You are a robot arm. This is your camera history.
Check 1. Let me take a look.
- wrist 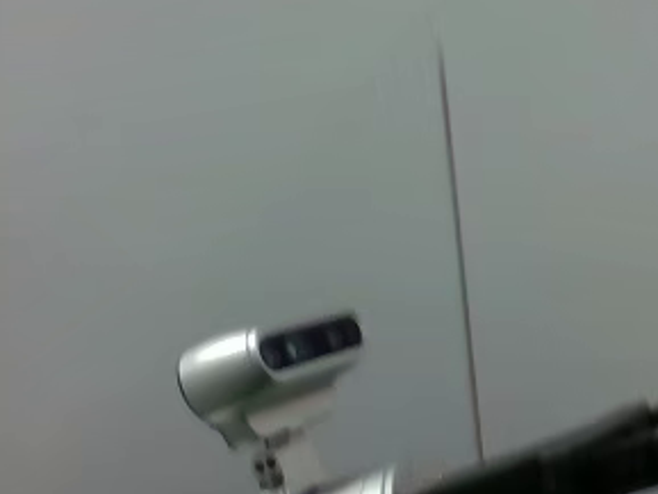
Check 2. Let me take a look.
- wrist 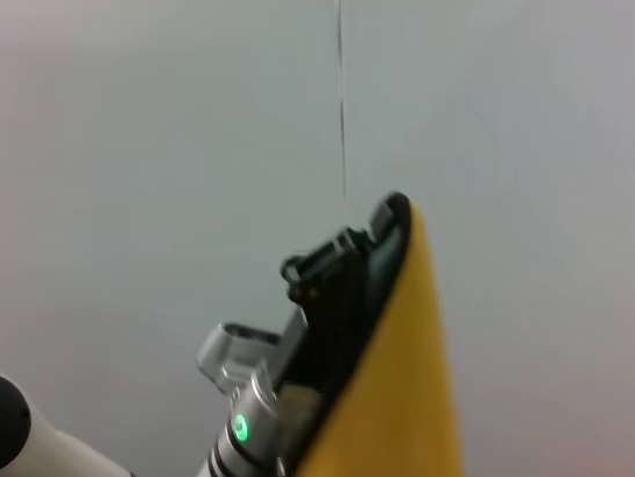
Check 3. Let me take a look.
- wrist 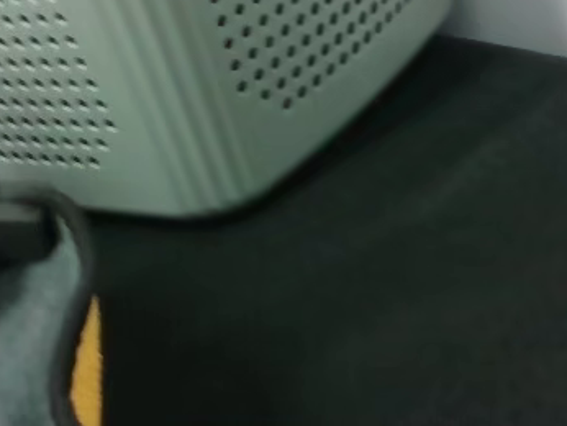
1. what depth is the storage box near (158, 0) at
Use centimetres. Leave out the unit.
37.0
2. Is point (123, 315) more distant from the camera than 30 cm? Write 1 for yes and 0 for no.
1
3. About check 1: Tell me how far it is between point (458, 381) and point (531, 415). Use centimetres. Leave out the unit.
4.5
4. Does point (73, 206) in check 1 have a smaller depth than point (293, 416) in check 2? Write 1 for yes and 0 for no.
0
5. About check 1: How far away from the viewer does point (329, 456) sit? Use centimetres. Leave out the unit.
74.0
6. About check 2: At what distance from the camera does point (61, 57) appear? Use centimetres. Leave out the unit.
73.6
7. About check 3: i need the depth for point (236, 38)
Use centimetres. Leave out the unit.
39.7
